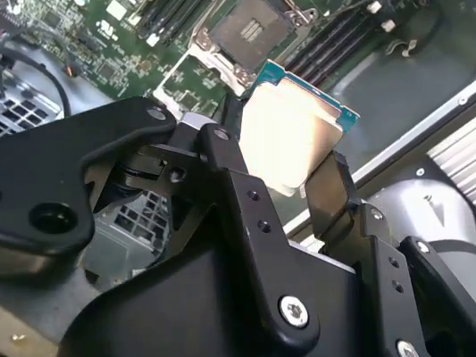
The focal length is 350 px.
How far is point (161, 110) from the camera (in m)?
0.107
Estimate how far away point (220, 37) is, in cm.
31.3
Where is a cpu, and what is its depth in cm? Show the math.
Location: (288, 134)
Opposite edges: (243, 107), (324, 157)
Size in the image = √((324 - 243)² + (157 - 107)²) = 95 px
Actual size ≈ 4.0 cm
Depth = focal length × actual size / size in the image = 350 × 4.0 / 95 = 14.7 cm
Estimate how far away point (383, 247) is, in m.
0.097
